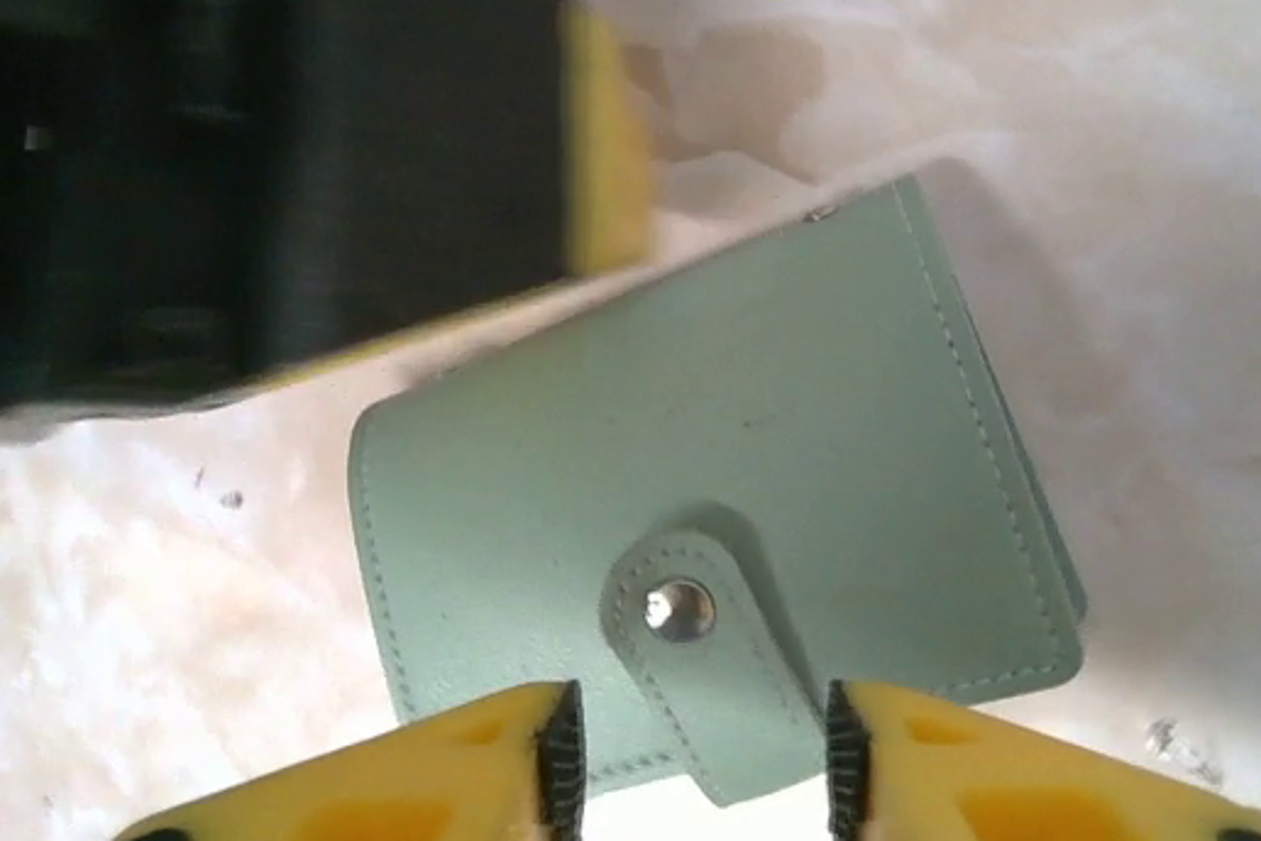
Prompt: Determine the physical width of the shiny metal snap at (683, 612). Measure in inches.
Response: My estimate is 0.4 inches.

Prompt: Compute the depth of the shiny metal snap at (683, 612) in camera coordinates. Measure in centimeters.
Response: The shiny metal snap at (683, 612) sits about 14.5 centimeters away.

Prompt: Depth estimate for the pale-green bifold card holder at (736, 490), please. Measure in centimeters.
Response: Its depth is about 14.5 centimeters.

